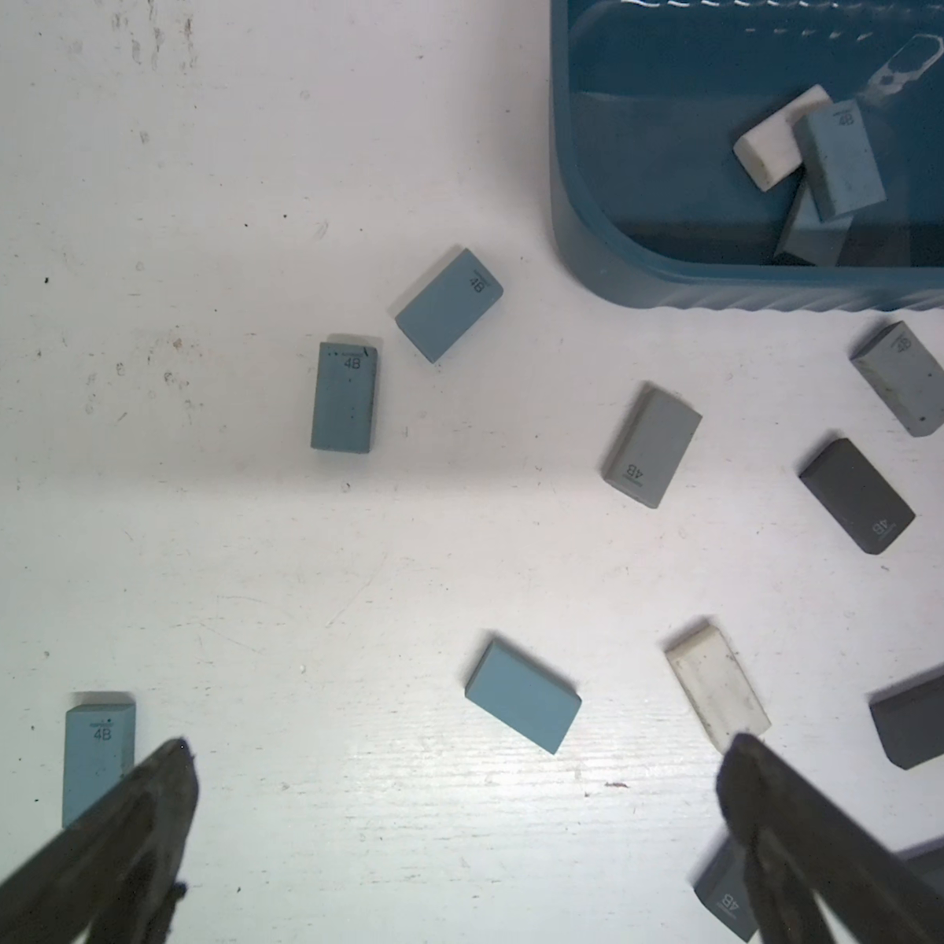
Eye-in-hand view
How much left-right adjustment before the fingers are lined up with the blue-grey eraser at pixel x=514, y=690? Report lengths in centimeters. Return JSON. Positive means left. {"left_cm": -2.2}
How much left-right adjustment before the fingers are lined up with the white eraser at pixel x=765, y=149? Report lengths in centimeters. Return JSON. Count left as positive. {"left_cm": -13.6}
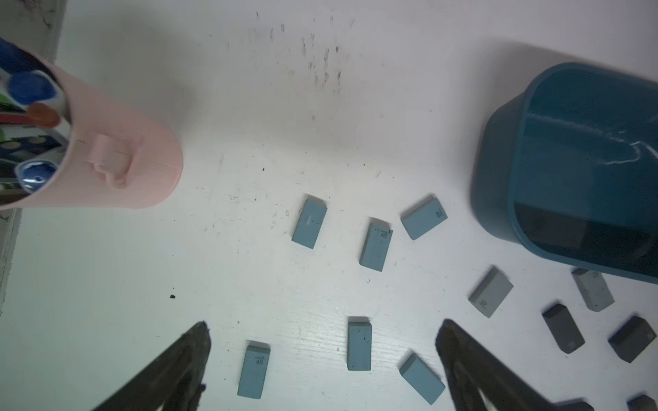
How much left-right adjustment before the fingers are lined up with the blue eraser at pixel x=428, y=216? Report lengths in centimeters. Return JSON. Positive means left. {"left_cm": -11.2}
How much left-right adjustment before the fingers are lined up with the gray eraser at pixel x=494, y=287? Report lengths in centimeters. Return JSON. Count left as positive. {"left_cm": -18.6}
